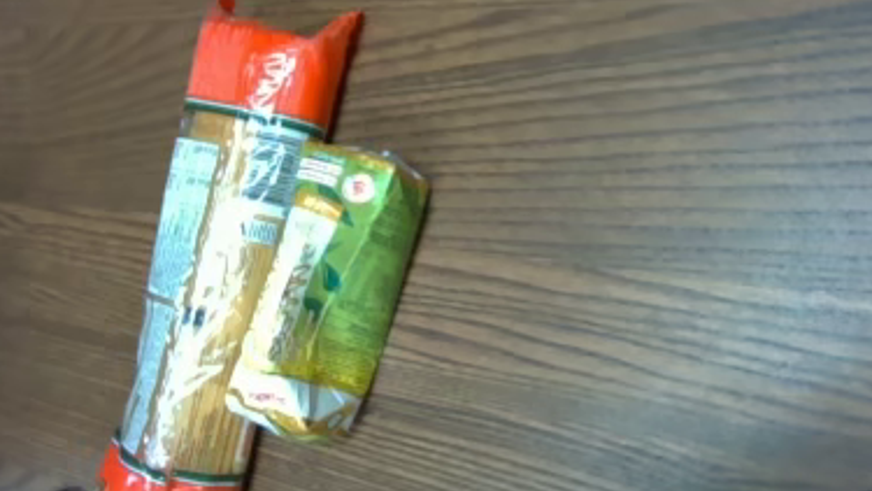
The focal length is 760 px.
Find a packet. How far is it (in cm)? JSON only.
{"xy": [324, 315], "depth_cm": 34.1}
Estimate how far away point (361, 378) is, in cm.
36.1
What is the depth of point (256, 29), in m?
0.38
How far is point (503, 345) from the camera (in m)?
0.34
